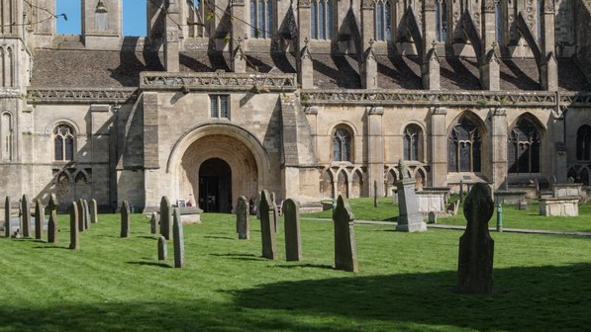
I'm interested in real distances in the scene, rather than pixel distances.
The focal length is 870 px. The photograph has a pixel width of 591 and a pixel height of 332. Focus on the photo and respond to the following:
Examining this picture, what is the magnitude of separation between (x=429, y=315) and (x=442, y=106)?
3557 cm

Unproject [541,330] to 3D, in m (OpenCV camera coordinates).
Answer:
(2.56, 1.71, 9.03)

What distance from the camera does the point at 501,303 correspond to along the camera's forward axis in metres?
10.7

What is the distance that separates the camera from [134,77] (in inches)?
1690

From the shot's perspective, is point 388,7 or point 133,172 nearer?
point 133,172

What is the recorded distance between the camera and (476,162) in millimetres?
45759

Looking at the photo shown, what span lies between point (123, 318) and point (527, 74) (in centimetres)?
4165

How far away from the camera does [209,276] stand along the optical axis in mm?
13842

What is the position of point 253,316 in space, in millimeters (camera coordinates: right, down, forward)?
(-478, 1739, 10075)

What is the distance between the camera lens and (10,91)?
39.7m

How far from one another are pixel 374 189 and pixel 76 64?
16.5m

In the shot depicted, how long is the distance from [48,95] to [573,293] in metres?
33.5

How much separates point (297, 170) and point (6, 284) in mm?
24083

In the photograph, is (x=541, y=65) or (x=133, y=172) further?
(x=541, y=65)

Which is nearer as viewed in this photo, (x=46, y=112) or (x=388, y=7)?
(x=46, y=112)

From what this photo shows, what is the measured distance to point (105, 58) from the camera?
146 ft

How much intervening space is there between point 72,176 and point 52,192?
1149 millimetres

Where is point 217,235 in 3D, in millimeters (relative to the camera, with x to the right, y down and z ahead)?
(-1993, 1775, 22212)

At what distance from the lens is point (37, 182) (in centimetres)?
4056

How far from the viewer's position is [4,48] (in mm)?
39753

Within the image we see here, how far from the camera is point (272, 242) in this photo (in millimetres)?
16012
